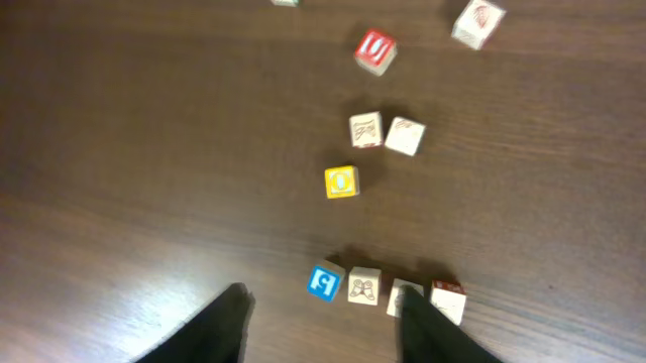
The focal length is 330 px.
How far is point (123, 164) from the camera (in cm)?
46.4
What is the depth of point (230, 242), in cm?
41.3
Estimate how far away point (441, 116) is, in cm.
34.5
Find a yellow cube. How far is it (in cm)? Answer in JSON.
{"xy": [341, 176], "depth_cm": 34.2}
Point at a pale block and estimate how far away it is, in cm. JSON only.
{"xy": [364, 277], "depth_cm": 33.1}
